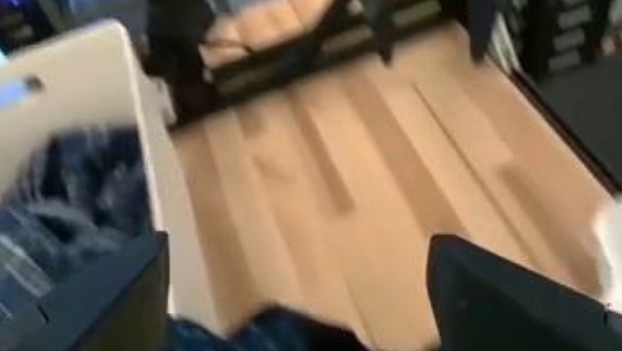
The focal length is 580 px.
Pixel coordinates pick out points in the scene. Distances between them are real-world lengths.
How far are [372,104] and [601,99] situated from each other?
101.3 centimetres

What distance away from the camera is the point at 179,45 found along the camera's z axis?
26.01 inches

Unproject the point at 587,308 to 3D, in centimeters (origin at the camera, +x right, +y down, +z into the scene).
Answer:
(3.4, 1.7, 7.7)

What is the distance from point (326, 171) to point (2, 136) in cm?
36.2

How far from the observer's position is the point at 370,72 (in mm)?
755

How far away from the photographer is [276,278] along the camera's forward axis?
60.6 centimetres

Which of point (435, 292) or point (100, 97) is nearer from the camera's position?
point (435, 292)

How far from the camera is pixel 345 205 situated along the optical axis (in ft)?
2.124

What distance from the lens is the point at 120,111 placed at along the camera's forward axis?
616mm

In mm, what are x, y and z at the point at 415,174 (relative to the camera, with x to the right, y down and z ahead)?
(113, -2, 655)

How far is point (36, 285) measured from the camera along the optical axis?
434 mm

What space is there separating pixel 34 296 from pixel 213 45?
472mm

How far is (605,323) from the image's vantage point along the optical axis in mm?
73

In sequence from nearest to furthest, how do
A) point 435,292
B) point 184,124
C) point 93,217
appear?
point 435,292
point 93,217
point 184,124

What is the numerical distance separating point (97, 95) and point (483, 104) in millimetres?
438

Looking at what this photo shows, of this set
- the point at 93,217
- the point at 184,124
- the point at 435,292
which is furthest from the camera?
the point at 184,124

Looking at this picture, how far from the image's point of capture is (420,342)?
1.789 ft

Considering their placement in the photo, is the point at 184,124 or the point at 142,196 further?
the point at 184,124

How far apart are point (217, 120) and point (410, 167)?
0.258m

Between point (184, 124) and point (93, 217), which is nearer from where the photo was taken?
point (93, 217)

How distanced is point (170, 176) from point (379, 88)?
0.307 meters

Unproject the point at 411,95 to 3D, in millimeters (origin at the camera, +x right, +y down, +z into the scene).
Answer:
(121, -98, 722)

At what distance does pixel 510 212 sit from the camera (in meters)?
0.610
